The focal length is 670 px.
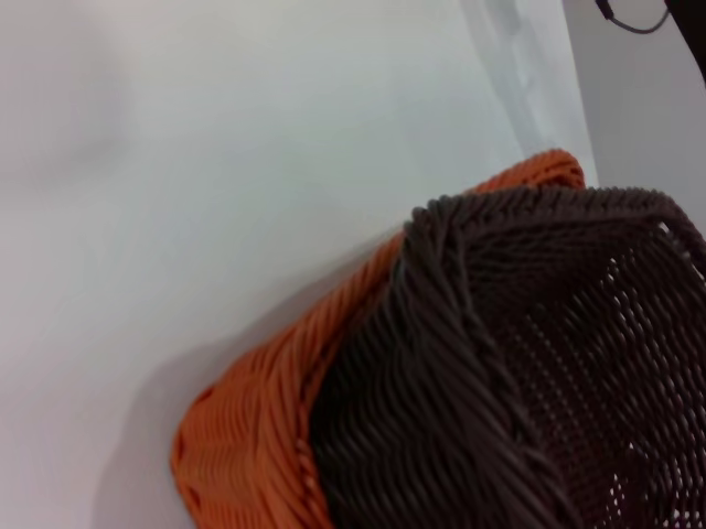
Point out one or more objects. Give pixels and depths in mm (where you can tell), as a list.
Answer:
- brown basket (519, 365): 412 mm
- orange basket (258, 430)

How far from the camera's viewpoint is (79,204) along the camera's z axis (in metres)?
0.242

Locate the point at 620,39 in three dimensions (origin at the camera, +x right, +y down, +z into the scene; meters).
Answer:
(0.266, -0.233, 0.691)

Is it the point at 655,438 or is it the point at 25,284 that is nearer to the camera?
the point at 25,284

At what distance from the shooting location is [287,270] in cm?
32.1

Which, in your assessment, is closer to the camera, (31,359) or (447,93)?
(31,359)

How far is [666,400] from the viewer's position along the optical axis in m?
0.395

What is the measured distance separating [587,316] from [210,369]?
0.240 meters

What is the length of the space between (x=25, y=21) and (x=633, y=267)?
333 millimetres

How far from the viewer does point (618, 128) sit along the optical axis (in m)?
0.730

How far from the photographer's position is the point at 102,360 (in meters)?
0.243

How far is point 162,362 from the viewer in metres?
0.262

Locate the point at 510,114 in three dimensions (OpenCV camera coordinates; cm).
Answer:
(12.0, -12.3, 54.0)

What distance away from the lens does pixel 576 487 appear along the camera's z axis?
1.346ft

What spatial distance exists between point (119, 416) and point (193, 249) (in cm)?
7.2

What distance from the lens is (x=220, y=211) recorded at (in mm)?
292

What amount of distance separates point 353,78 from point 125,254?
181 mm
